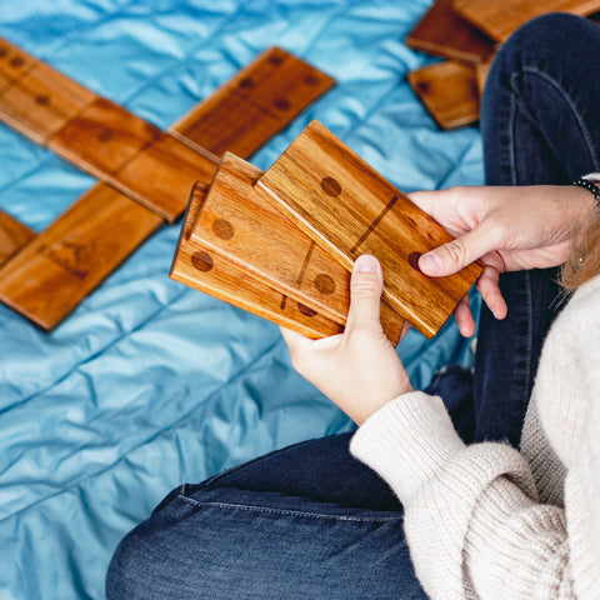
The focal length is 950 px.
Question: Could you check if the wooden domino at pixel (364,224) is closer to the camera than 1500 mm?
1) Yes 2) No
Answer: 1

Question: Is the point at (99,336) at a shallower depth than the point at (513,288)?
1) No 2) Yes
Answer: 1

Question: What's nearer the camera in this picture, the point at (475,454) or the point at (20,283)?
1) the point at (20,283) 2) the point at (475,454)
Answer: 2

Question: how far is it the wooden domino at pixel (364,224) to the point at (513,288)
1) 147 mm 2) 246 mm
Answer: 1

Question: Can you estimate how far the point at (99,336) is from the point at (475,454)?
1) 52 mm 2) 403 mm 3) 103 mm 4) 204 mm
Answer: 2

